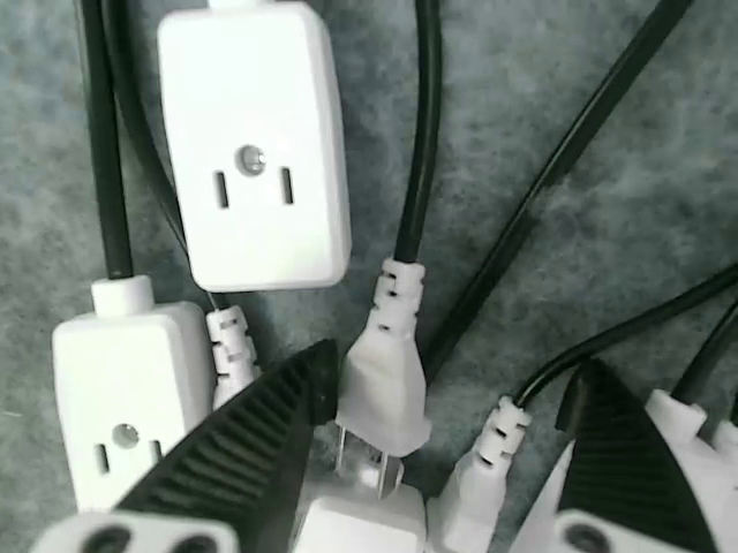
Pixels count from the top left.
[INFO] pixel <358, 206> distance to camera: 11.5 cm
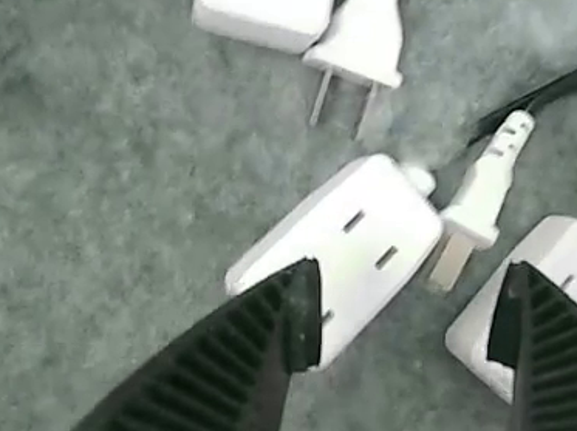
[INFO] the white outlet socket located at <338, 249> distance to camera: 16.2 cm
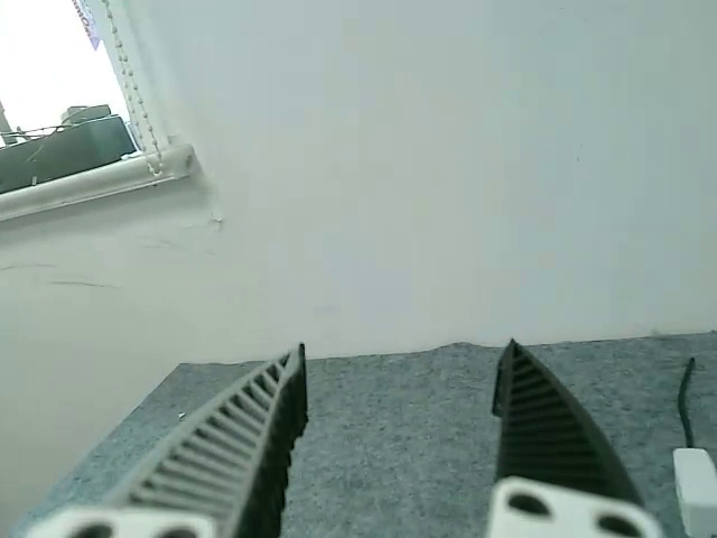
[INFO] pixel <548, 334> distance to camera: 50.5 cm
